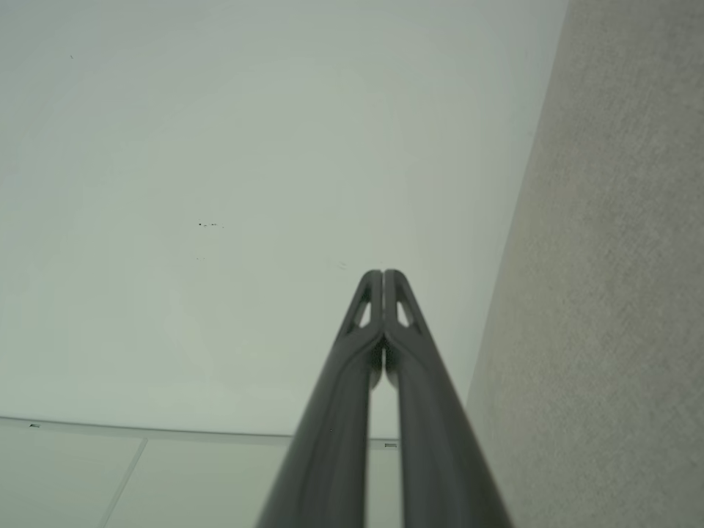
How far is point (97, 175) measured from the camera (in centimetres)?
61.9

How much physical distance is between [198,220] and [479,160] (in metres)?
0.49

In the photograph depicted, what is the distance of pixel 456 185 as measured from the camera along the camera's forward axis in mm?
587

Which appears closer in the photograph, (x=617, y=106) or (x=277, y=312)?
(x=617, y=106)

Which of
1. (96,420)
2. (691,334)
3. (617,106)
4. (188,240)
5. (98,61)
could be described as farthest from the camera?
(96,420)

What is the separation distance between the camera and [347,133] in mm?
558

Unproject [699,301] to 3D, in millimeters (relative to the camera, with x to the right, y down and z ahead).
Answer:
(152, 16, 140)

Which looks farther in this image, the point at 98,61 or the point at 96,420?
the point at 96,420

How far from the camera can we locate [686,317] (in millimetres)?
147

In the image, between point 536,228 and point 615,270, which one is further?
point 536,228

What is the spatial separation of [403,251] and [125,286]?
0.56 meters

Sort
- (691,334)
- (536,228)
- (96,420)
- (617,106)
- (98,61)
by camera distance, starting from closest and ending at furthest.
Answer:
(691,334) → (617,106) → (536,228) → (98,61) → (96,420)

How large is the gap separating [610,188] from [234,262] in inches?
24.96

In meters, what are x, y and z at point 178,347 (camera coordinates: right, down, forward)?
(-0.395, 0.190, 0.849)

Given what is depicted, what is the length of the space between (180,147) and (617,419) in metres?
0.64

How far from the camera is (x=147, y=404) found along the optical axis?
931 millimetres

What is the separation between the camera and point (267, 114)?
21.62 inches

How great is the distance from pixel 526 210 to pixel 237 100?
0.44 metres

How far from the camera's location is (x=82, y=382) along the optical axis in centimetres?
93.1

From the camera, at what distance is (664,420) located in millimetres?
159

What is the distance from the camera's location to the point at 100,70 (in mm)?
523

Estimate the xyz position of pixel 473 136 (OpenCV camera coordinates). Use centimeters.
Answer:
(18.7, -19.9, 53.6)

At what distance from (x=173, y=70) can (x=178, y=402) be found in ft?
2.57
